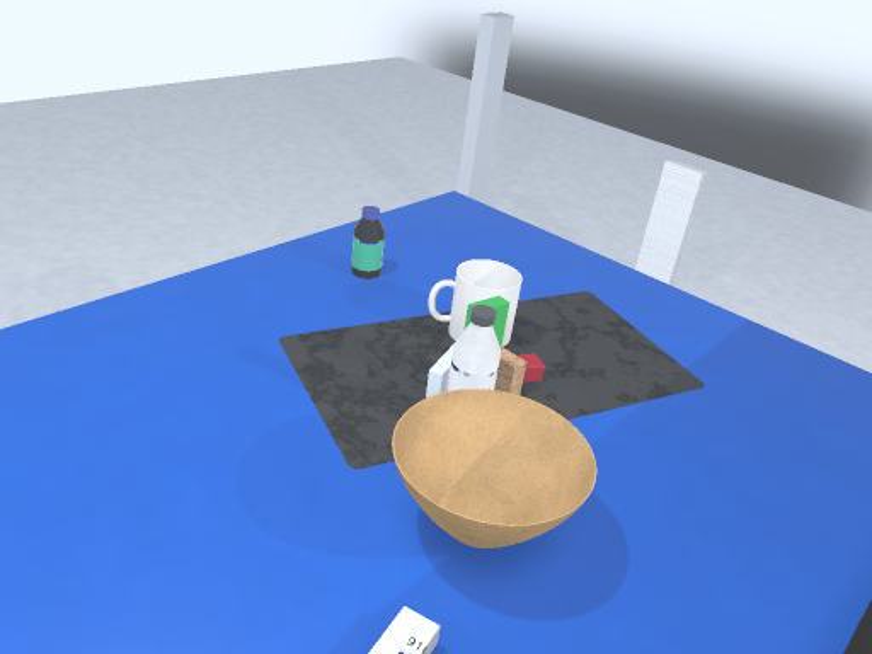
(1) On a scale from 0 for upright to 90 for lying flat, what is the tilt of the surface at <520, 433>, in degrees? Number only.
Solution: 31
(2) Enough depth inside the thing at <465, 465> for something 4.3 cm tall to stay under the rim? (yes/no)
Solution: yes
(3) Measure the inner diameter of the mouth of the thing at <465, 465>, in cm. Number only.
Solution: 21.3
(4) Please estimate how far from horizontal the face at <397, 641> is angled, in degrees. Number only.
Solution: 0
